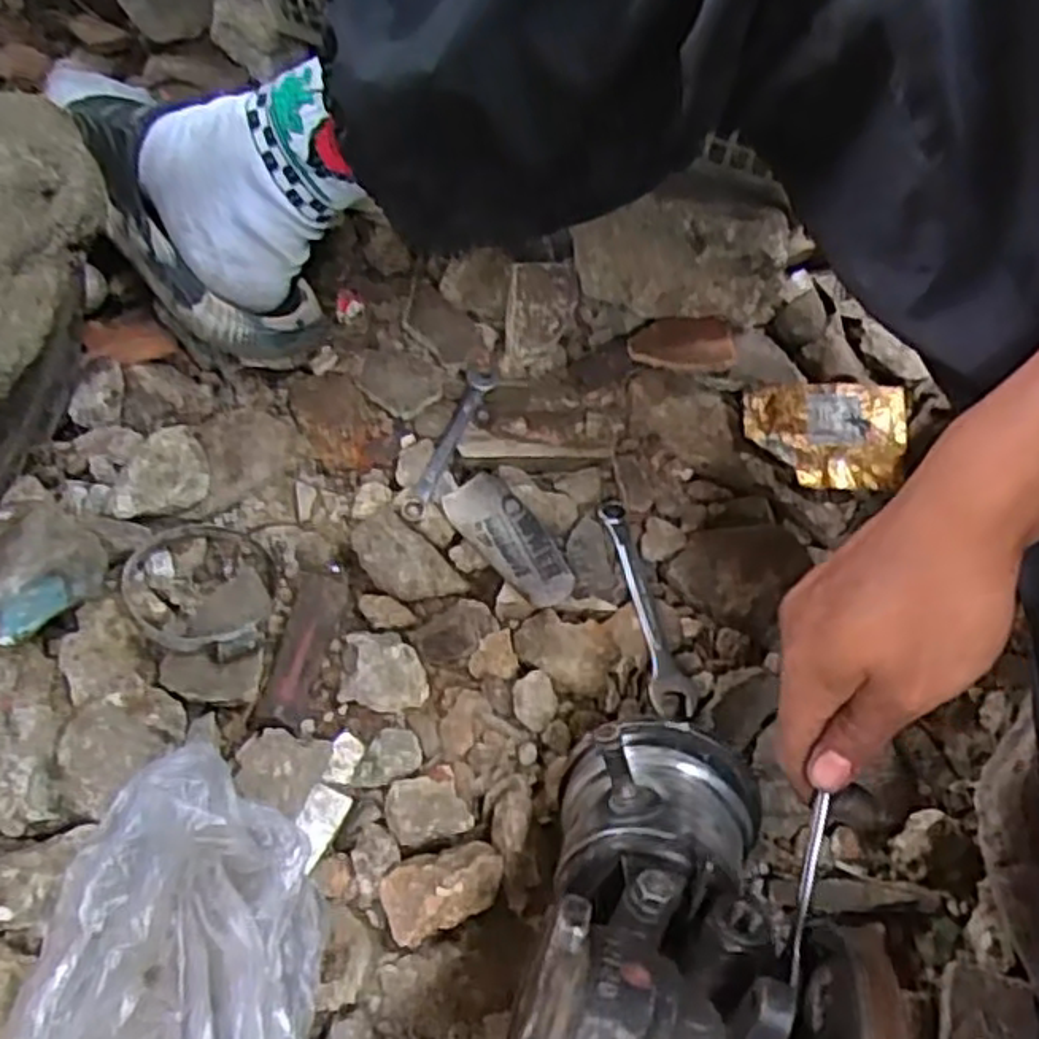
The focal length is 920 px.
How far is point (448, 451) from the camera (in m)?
0.583
